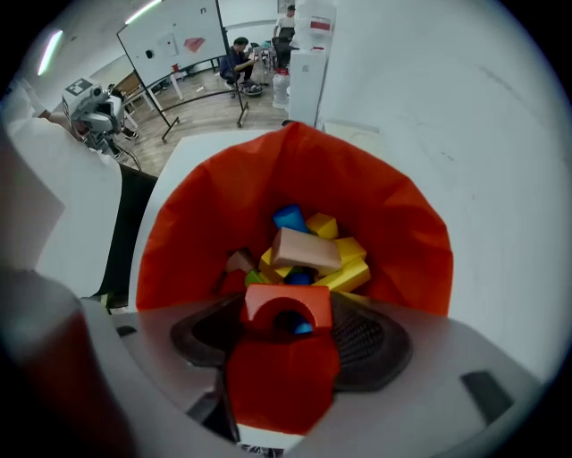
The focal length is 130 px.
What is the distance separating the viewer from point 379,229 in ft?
0.295

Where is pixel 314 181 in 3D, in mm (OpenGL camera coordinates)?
(20, 32, -90)

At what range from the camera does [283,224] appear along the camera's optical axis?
0.130 m

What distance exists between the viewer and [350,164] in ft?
0.228

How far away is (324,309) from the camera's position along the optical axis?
0.263ft

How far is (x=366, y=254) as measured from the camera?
12.3 cm

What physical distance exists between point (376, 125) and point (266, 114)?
1.787 m

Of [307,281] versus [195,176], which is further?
[307,281]

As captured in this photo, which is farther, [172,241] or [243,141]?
[243,141]

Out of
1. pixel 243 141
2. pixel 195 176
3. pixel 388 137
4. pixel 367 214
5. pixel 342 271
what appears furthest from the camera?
pixel 243 141

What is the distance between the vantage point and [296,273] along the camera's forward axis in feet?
0.445

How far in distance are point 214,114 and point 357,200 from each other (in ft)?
8.124

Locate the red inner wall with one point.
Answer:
(214, 216)

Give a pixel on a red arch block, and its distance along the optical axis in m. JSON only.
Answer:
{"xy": [286, 307], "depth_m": 0.096}

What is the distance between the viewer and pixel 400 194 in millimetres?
65

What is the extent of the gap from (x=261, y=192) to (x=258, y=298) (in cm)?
7.3

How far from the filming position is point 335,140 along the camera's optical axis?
6.8 centimetres

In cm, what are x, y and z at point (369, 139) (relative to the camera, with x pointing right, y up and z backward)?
(17.5, 18.1, -22.6)
